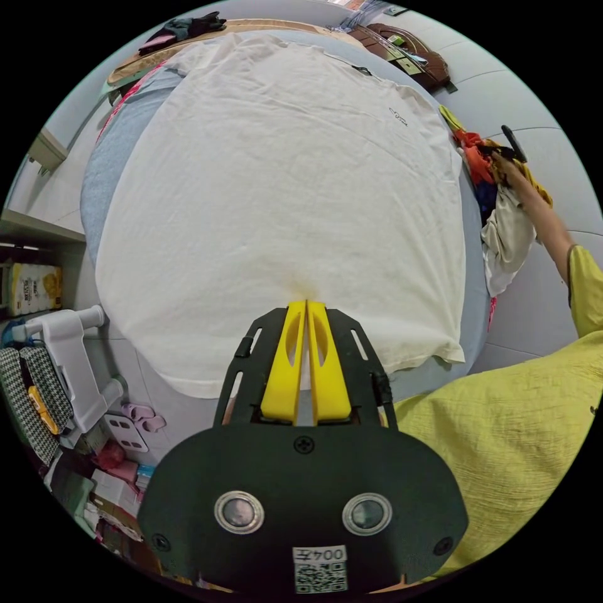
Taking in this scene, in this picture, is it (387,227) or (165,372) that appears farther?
(387,227)

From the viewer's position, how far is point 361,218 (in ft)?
0.925

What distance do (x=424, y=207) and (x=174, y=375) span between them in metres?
0.612

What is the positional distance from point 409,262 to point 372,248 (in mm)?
111

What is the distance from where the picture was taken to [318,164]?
0.804 ft

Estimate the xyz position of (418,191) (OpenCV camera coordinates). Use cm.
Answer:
(28.6, -29.0, 33.3)

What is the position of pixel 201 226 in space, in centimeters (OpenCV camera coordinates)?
(-13.8, -10.8, 19.9)

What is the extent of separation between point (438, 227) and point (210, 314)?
55.7 cm

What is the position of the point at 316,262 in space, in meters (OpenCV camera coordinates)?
(0.018, -0.067, 0.260)

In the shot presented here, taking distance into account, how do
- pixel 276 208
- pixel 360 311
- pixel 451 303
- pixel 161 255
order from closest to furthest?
pixel 161 255 → pixel 276 208 → pixel 360 311 → pixel 451 303

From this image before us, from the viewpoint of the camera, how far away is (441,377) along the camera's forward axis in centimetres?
45.7

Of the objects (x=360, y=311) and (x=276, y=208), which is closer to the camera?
(x=276, y=208)

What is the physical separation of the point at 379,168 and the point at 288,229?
0.260 meters

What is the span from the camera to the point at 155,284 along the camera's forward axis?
0.184 m

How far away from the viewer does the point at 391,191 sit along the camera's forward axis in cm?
30.2

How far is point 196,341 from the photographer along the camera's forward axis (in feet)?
0.682

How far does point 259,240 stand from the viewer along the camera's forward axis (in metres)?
0.228

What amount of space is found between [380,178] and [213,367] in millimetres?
457

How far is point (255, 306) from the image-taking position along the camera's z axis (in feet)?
0.766

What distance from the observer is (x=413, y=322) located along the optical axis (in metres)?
0.350

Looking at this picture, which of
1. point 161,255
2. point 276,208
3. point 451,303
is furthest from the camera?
point 451,303

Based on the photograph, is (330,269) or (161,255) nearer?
(161,255)

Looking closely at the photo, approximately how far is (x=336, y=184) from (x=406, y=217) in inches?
7.05
